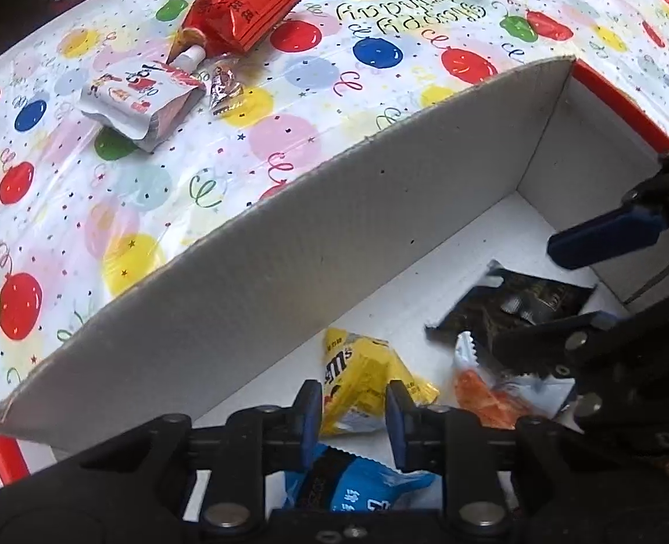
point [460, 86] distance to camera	0.300 meters
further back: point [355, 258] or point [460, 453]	point [355, 258]
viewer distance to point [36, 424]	0.113 meters
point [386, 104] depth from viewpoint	0.291 meters
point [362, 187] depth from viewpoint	0.150 meters
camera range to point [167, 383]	0.155 meters
